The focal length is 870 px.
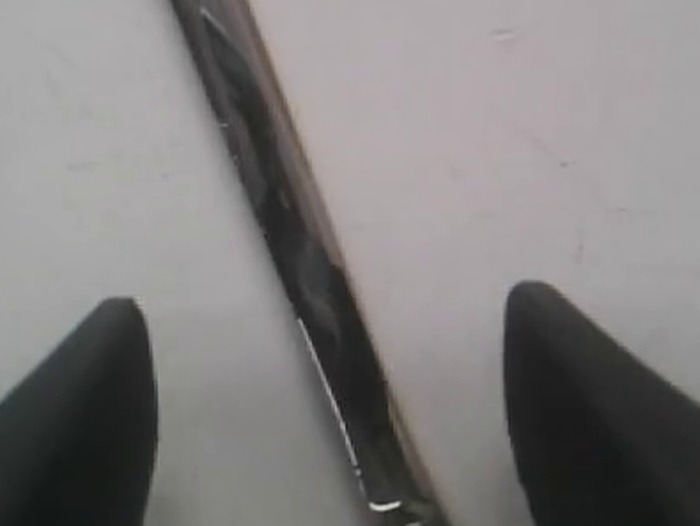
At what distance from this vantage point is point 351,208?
0.150 metres

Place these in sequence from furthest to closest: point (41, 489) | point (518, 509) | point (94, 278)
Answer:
point (94, 278) → point (518, 509) → point (41, 489)

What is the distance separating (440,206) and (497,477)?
55 mm

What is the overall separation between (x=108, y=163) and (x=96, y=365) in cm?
5.4

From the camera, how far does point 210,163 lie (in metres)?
0.147

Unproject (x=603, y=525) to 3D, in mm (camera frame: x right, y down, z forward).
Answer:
(22, 23, 80)

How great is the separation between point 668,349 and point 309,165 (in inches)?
2.81

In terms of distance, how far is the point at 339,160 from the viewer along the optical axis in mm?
149

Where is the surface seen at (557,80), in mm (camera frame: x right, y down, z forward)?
(36, -32, 151)

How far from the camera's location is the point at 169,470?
151 mm

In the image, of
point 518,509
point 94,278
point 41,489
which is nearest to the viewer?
point 41,489

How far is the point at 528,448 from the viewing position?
0.328 ft

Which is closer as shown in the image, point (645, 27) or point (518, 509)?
point (518, 509)

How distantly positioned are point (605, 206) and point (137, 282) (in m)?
0.082

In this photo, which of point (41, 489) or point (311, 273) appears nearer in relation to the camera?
point (41, 489)

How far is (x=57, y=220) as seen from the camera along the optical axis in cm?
14.6

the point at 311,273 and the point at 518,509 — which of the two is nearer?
the point at 518,509

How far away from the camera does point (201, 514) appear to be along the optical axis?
0.501 ft

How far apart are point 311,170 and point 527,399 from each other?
6.2 cm

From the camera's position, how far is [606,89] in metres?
0.152

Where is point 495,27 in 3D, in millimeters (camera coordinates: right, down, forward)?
(25, -41, 149)

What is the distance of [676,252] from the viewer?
0.157m

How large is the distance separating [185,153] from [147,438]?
0.048 meters
